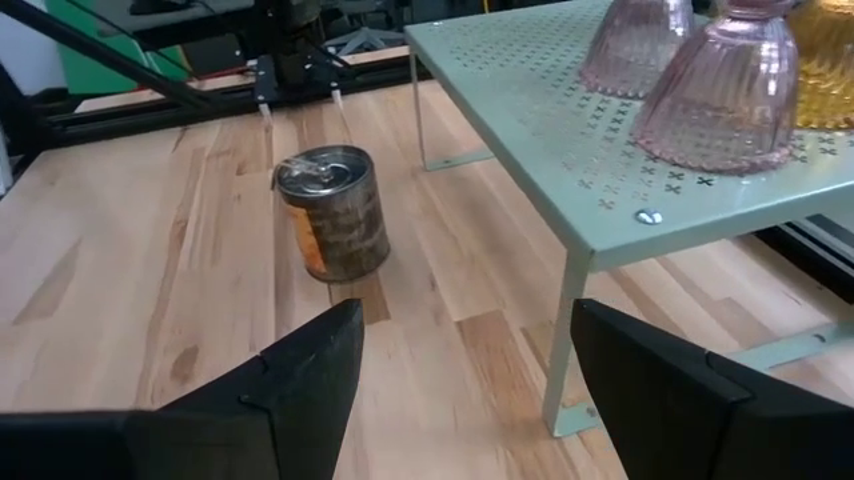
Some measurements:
Relative to where the hand is now, is the orange label left or right?
Answer: Left
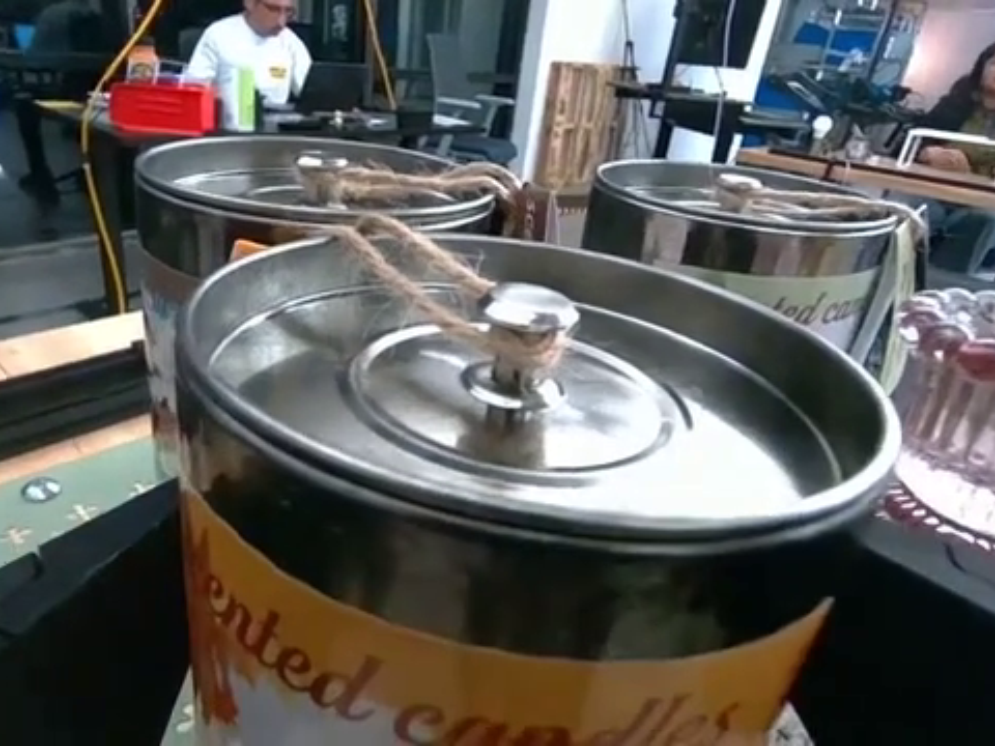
Relative to where the hand is now, is the orange label at [314, 674] left or right?
Answer: Left
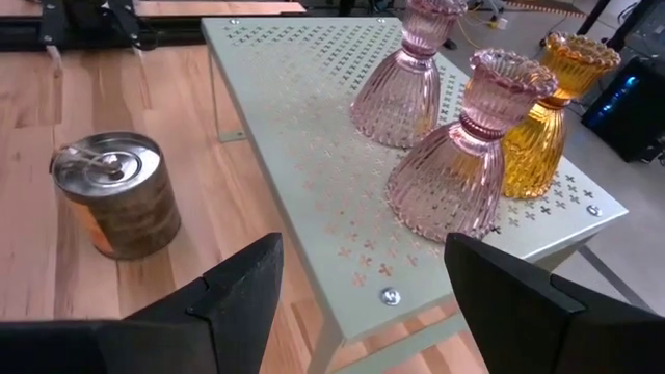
Relative to where the hand is now, is the tin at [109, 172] left or right?
Answer: Left
